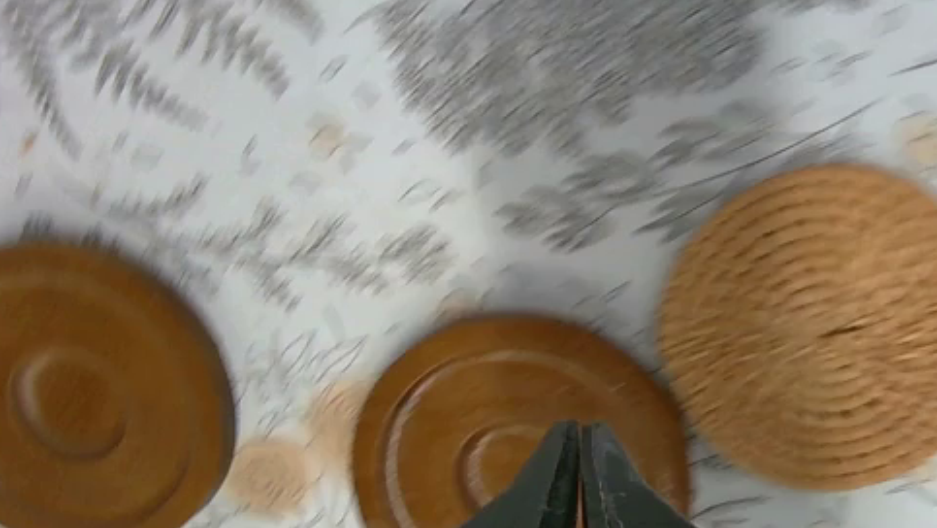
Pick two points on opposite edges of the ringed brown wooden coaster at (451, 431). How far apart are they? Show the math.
True size ≈ 10.4 cm
Edges: (353, 452), (672, 396)
Size in pixels = √((672 − 353)² + (452 − 396)²) = 324 px
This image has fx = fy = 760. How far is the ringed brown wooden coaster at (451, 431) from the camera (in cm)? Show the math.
Distance from the camera = focal length × true size ÷ size in pixels = 760 × 10.4 ÷ 324 = 24.4 cm
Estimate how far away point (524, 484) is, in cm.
10.7
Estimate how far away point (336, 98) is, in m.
0.23
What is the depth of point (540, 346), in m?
0.23
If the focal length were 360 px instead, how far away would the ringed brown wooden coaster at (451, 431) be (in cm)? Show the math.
Distance from the camera = focal length × true size ÷ size in pixels = 360 × 10.4 ÷ 324 = 11.6 cm
